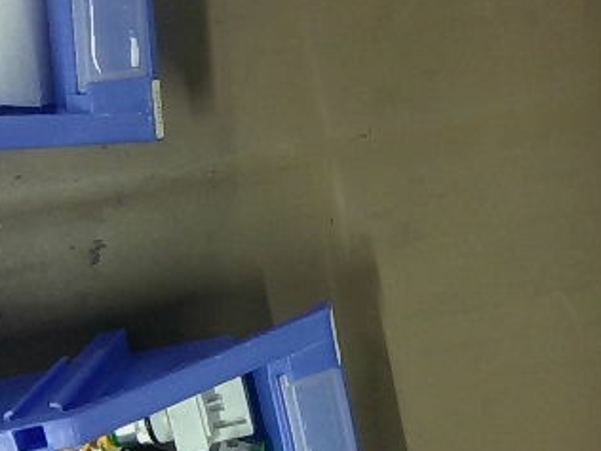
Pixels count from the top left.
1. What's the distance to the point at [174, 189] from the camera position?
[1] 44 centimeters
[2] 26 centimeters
[1] 44 centimeters
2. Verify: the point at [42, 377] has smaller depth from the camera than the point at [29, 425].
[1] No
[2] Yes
[1] No
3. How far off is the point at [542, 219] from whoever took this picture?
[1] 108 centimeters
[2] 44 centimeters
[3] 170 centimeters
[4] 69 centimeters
[2] 44 centimeters
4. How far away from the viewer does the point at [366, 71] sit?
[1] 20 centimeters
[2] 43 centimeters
[2] 43 centimeters
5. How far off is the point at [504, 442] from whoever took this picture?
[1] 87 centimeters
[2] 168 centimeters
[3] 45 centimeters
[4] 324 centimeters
[3] 45 centimeters
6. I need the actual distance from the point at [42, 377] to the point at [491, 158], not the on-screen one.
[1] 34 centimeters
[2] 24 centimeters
[2] 24 centimeters
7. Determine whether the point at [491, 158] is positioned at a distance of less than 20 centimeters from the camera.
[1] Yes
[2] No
[2] No
